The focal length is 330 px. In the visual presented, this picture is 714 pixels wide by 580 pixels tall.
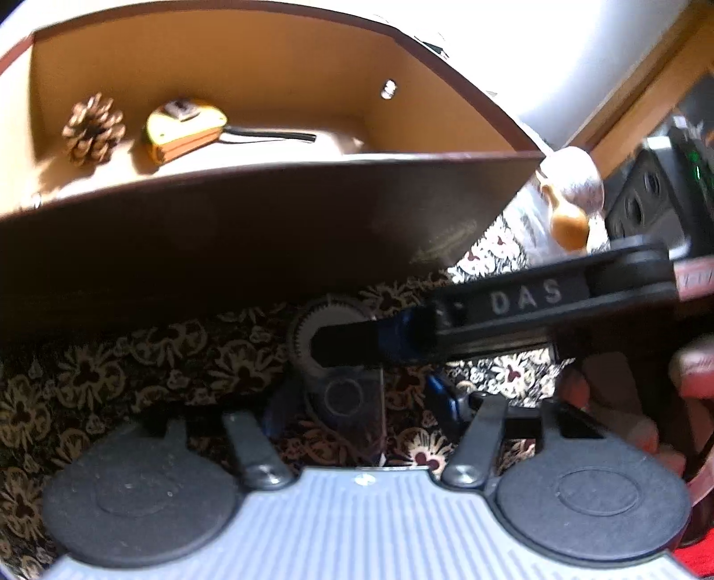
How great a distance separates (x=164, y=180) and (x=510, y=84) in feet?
3.604

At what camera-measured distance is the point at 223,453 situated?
12.9 cm

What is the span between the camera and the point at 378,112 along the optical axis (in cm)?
28.3

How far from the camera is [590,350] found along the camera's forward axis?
101 mm

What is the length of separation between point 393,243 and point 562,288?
0.296 ft

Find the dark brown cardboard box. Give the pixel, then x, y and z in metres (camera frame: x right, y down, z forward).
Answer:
(267, 232), at (-0.033, -0.021, 0.103)

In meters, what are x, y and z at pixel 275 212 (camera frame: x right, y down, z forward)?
(-0.028, -0.025, 0.094)

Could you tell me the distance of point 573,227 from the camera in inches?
10.05

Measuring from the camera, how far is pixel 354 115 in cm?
30.3

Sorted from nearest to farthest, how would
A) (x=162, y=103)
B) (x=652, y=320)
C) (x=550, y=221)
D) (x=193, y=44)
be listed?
(x=652, y=320), (x=193, y=44), (x=162, y=103), (x=550, y=221)

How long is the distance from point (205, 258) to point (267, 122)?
21.0 centimetres

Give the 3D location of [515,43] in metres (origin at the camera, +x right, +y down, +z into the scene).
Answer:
(0.412, -0.708, 0.658)

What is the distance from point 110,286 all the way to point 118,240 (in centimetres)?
3.1

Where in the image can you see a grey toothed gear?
(312, 330)

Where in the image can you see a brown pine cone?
(93,130)

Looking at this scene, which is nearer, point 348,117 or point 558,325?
point 558,325

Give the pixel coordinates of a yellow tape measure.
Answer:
(185, 130)

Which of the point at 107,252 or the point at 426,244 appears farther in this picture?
the point at 426,244

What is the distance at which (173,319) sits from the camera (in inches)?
5.62

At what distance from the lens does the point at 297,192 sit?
90 mm

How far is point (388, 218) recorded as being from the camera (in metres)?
0.129
